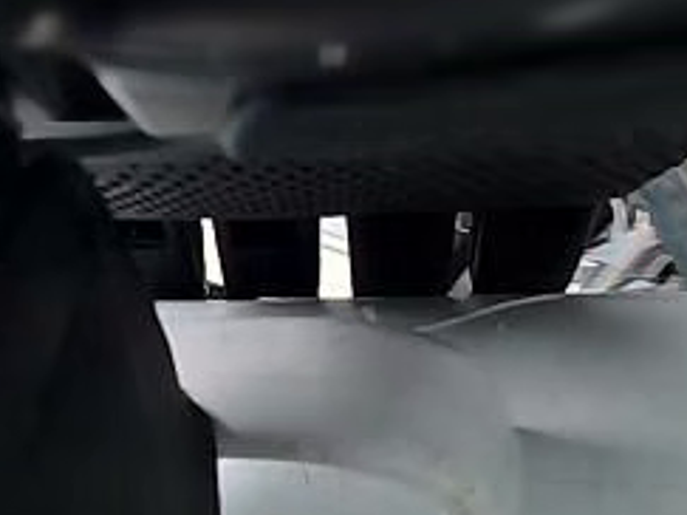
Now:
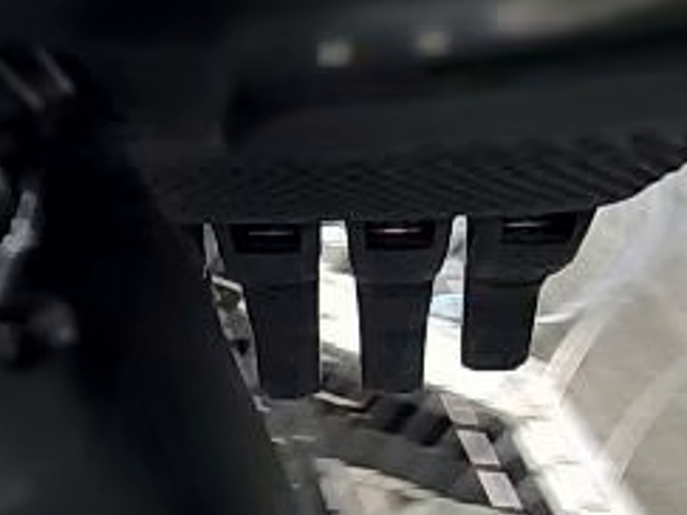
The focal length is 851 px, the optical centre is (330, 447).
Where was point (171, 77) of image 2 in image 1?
on the gripper
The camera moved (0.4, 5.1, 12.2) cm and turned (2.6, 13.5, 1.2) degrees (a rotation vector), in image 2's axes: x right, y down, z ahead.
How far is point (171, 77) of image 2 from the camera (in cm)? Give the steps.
Same point in image 1: it moves with the camera, so can't triangulate
Depth ≈ 5.0 cm
